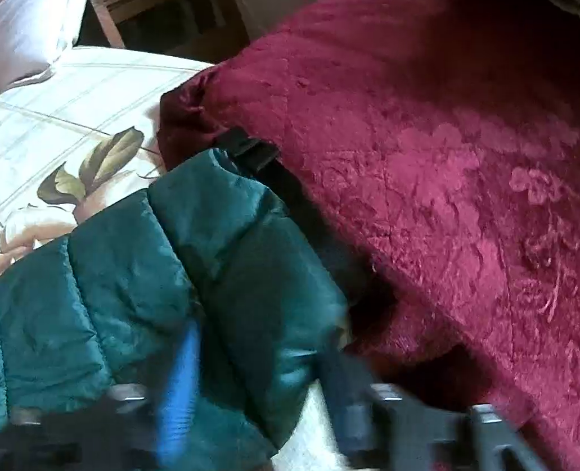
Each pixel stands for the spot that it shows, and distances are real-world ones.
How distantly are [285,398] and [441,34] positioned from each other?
0.783ft

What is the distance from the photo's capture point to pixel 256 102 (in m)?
0.205

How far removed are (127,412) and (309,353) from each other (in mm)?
55

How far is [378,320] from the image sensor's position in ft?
0.409

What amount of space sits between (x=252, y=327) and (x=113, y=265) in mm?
65

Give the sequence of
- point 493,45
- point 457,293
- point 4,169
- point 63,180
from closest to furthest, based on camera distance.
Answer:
point 457,293, point 493,45, point 63,180, point 4,169

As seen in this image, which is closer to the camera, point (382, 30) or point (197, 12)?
point (382, 30)

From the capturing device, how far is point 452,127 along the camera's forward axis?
162 mm

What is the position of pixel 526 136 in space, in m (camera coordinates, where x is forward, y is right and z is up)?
(0.148, 0.127, 0.052)

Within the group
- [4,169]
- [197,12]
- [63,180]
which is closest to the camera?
[63,180]

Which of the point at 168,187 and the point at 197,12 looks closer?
the point at 168,187

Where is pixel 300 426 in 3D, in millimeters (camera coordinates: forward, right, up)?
(113, 5, -69)

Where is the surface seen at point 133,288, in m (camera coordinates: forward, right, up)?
(0.120, -0.059, -0.020)

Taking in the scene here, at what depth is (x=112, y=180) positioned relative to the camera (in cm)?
20.5

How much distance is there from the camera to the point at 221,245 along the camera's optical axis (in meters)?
0.122

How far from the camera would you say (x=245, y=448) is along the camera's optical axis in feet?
0.311

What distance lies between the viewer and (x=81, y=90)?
30.8 cm

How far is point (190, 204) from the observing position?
0.135 m

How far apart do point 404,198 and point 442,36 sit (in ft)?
0.466

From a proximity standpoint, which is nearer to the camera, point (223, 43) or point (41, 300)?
point (41, 300)

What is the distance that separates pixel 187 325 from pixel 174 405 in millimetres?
36

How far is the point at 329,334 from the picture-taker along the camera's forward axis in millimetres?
103

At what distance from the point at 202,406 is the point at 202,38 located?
0.927 meters
